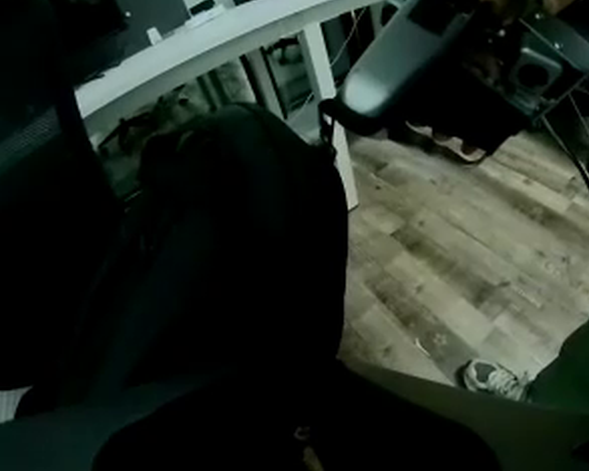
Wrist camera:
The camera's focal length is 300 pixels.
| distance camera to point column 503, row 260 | 952 millimetres |
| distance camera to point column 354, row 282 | 1097 millimetres |
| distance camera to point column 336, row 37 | 1817 millimetres |
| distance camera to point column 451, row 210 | 1153 millimetres |
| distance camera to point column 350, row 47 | 1919 millimetres |
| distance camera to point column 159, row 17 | 961 millimetres |
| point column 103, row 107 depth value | 573 millimetres |
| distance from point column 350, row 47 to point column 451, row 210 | 1476 millimetres |
